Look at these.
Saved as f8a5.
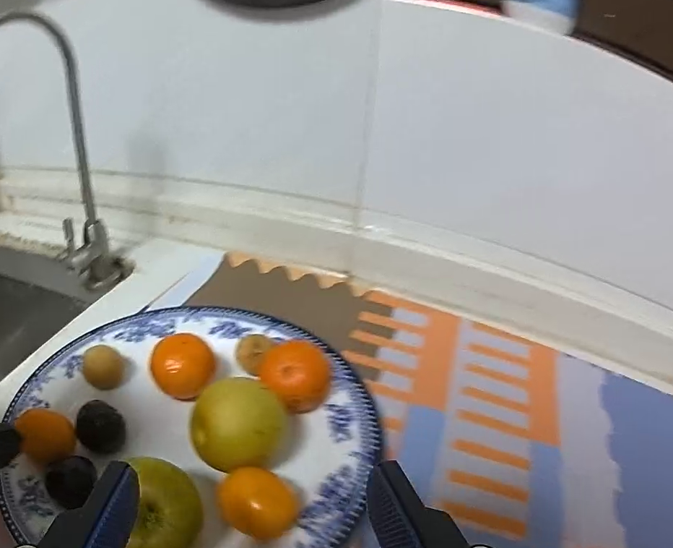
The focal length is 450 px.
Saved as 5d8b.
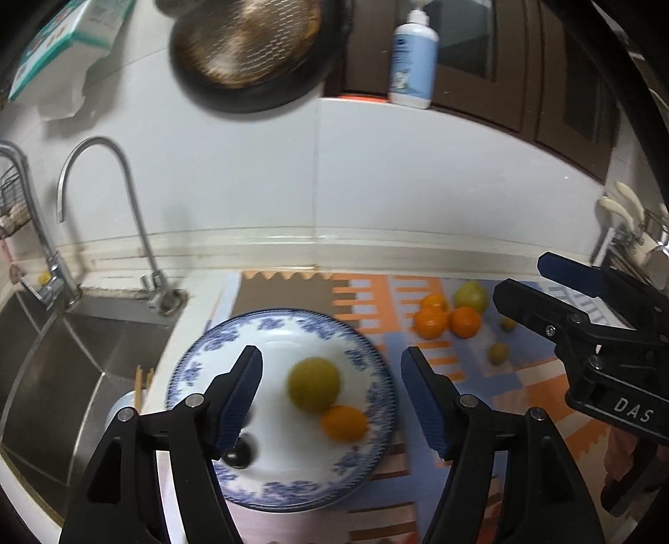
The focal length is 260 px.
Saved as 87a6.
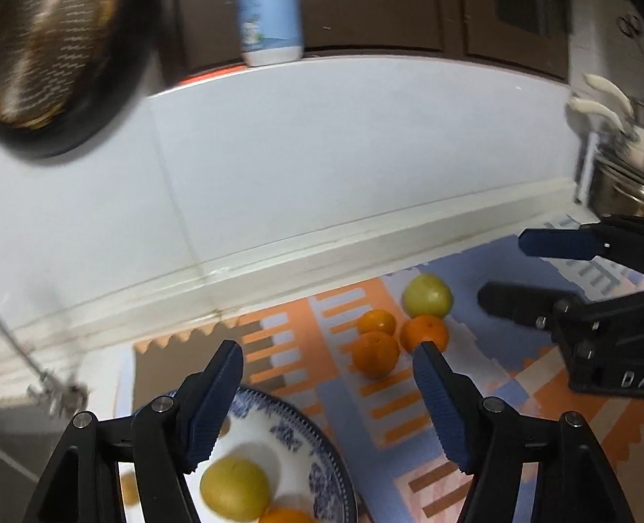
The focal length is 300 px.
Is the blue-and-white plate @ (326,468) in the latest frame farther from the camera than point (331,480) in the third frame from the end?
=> nope
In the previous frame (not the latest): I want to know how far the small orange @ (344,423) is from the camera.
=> about 18.1 cm
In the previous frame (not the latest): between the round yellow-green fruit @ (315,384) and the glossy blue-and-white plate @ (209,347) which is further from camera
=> the glossy blue-and-white plate
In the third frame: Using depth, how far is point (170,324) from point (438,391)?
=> about 31.7 cm
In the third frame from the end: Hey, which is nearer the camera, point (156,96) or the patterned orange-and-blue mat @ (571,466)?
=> the patterned orange-and-blue mat @ (571,466)
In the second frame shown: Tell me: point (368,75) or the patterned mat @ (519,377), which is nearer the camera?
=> the patterned mat @ (519,377)
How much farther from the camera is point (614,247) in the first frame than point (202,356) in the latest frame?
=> 5.1 cm
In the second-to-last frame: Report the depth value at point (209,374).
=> about 22.8 cm
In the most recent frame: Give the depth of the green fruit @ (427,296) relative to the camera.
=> about 26.5 cm
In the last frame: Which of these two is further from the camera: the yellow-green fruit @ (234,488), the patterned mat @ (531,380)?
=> the patterned mat
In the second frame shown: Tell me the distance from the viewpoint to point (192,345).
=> about 24.6 cm
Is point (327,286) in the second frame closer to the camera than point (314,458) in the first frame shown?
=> nope
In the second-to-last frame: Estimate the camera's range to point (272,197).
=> about 33.7 cm
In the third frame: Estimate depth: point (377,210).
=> about 35.1 cm
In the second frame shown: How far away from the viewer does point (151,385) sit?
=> about 21.3 cm
